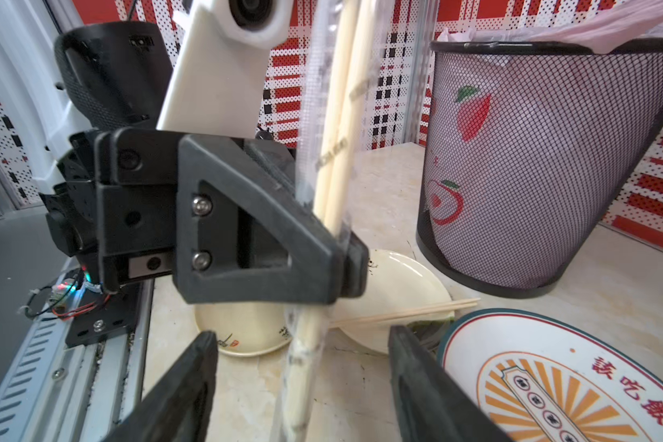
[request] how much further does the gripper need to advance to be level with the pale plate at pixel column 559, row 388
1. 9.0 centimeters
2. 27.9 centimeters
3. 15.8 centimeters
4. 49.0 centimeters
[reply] 1
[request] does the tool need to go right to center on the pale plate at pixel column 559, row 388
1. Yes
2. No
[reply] 1
